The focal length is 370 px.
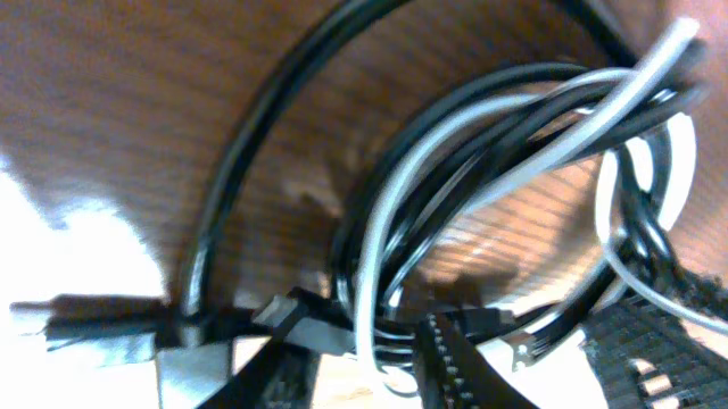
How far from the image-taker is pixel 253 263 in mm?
81

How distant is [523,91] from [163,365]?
0.10 meters

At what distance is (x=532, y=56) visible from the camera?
7.8 centimetres

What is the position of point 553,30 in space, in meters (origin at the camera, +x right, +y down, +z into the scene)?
(0.038, -0.036, 0.075)

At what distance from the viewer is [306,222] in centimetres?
8.0

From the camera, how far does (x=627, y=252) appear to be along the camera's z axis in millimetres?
129

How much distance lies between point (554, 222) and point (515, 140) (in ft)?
0.19

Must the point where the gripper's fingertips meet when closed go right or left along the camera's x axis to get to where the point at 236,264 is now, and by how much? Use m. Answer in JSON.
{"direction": "left", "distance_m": 0.027}

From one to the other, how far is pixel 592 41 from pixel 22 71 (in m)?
0.10

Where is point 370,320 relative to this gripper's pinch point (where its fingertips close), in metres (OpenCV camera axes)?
(0.002, -0.007, -0.011)

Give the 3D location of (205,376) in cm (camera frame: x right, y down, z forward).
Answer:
(-3.5, 3.7, 8.0)

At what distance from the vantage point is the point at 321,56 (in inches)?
2.37

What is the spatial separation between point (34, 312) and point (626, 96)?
0.12 meters

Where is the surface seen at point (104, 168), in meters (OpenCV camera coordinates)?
(-0.041, -0.006, 0.058)

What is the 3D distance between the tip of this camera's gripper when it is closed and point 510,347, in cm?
5.4

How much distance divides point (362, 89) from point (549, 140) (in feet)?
0.15

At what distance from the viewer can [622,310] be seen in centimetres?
9.7

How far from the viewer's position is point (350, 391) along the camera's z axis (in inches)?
5.33

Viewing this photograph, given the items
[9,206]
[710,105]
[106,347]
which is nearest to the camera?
[9,206]

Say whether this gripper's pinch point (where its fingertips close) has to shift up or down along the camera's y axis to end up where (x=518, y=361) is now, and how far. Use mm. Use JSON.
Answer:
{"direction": "down", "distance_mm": 18}

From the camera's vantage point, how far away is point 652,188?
0.12 meters

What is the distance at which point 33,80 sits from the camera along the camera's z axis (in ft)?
0.16

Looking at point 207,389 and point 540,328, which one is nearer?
point 207,389

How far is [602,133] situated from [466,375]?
0.06m

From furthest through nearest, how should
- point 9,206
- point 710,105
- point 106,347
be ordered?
1. point 710,105
2. point 106,347
3. point 9,206

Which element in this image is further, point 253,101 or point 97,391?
point 97,391

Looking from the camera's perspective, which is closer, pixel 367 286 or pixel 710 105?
pixel 367 286
